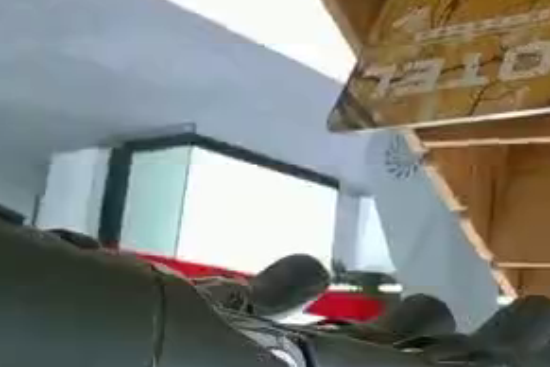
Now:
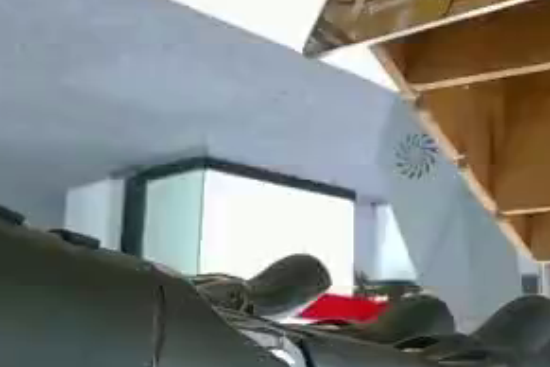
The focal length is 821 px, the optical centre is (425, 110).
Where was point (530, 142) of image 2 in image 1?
[529, 198]
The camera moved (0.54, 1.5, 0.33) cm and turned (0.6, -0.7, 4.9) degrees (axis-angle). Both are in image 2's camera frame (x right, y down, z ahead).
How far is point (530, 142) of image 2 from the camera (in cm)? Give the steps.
Match in image 1: (529, 198)
Lens distortion: small
With the camera's turn undone = (529, 198) rotated by (-0.6, 0.7, -4.9) degrees = (547, 197)
Parallax in y = 197 - 142 = 55 px
Pixels from centre = 197 - 110 = 87 px
Depth = (focal length * move down - pixels from centre * move ahead) / parallax = (821 * 1.5 - 87 * 0.33) / 55 = (1231.5 - 28.71) / 55 = 1202.79 / 55 = 21.9 cm
